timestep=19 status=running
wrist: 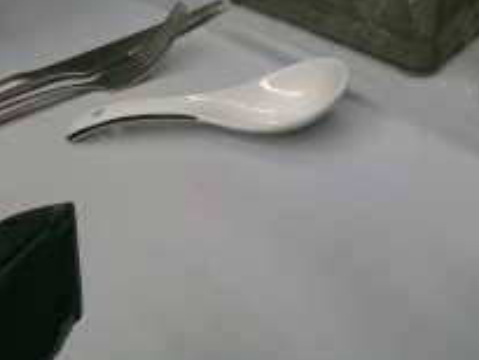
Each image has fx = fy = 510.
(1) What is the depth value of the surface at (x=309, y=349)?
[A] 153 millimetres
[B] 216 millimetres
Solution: [A]
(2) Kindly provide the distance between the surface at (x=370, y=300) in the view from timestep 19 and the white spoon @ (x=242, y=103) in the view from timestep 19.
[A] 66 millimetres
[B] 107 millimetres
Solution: [B]
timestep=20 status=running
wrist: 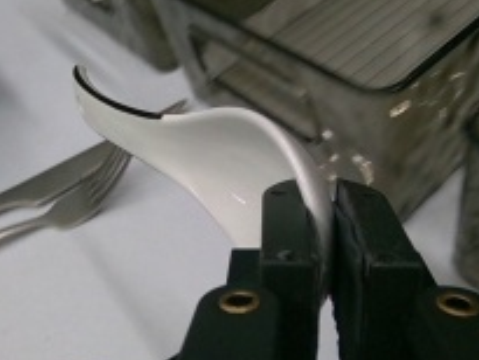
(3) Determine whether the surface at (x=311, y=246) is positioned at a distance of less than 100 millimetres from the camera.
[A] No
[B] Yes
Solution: [B]
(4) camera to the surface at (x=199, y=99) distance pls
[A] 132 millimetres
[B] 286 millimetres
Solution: [B]
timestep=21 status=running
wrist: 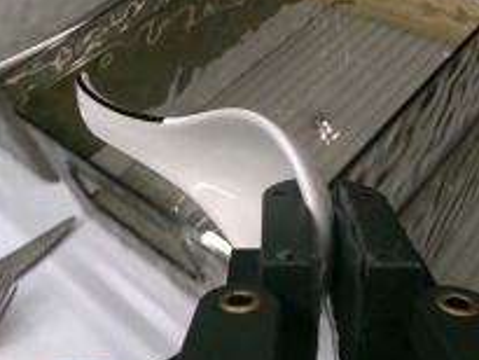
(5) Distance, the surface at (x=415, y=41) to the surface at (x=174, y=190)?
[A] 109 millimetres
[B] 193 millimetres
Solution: [B]
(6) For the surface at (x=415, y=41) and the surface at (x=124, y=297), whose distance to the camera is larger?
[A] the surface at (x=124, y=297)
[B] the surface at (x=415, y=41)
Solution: [B]
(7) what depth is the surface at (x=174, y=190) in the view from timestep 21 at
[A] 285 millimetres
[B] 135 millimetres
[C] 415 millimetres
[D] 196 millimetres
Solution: [A]
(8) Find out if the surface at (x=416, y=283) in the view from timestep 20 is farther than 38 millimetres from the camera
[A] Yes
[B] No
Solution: [A]
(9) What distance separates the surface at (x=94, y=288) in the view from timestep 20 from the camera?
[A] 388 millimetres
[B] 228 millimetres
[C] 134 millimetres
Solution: [B]
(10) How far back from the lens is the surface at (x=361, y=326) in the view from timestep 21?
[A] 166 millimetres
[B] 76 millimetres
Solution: [B]
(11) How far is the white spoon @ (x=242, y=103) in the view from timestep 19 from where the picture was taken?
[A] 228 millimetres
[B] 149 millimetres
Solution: [A]
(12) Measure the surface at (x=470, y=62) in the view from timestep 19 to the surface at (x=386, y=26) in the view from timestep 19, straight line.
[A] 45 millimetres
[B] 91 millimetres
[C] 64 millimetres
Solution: [A]
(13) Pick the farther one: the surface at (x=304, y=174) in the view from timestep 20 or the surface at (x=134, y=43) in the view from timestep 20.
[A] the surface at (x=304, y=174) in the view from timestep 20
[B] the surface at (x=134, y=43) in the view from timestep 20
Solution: [B]
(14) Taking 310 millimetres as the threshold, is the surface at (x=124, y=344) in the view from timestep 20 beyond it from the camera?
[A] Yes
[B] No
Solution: [B]
